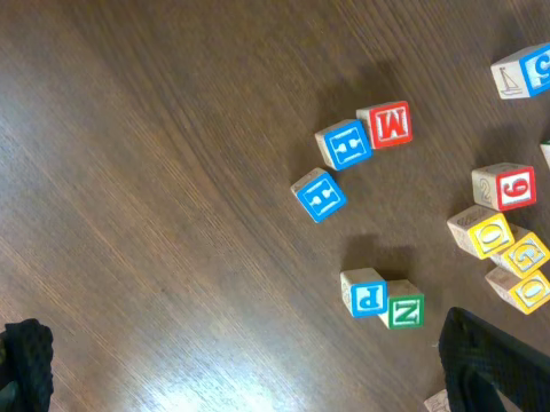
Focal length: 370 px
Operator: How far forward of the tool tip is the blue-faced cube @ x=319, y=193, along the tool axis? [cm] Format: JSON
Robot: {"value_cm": 19.4}
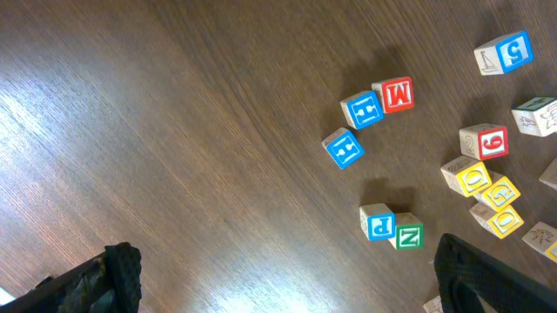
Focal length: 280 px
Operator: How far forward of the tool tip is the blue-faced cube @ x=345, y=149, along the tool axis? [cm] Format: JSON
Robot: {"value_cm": 19.4}
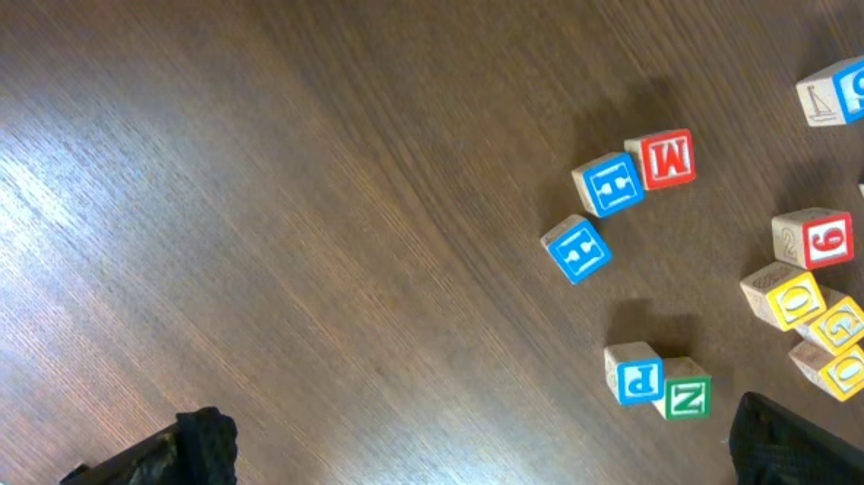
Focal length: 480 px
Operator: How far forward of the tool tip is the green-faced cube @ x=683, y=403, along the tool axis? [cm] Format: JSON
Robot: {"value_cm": 17.1}
